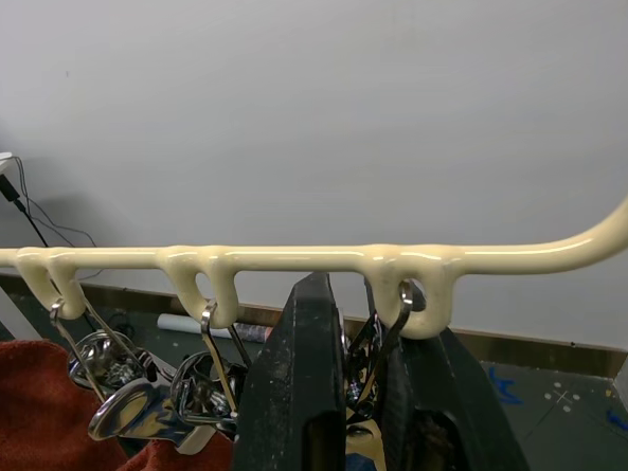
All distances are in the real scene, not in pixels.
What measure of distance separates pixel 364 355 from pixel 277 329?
20mm

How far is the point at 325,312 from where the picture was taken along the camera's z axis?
3.06 inches

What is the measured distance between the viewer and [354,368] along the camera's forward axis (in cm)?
8.1

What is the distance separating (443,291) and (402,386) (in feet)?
0.056

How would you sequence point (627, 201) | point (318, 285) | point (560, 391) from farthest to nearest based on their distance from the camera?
point (560, 391) → point (318, 285) → point (627, 201)

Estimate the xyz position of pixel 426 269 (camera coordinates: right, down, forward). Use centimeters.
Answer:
(1.9, 0.6, 6.9)

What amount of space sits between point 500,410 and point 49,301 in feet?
0.337

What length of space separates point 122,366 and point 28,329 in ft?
3.536

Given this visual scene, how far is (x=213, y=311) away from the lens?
88 mm

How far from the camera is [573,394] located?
3.065 feet

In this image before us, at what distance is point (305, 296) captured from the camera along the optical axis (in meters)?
0.084

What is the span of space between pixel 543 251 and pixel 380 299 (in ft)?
0.089

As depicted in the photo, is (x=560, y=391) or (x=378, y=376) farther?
(x=560, y=391)

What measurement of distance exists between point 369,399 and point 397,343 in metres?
0.016

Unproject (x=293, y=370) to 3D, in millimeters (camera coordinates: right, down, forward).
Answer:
(-3, 21, 65)

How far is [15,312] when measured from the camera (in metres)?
0.942

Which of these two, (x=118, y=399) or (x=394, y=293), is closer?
(x=394, y=293)

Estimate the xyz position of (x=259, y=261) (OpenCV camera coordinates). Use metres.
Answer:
(-0.010, 0.005, 0.079)

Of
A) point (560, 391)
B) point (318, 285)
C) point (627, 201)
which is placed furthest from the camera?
point (560, 391)

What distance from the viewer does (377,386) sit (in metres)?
0.081

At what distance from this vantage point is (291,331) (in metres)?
0.074

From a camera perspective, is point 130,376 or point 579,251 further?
point 130,376

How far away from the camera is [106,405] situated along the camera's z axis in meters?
0.101
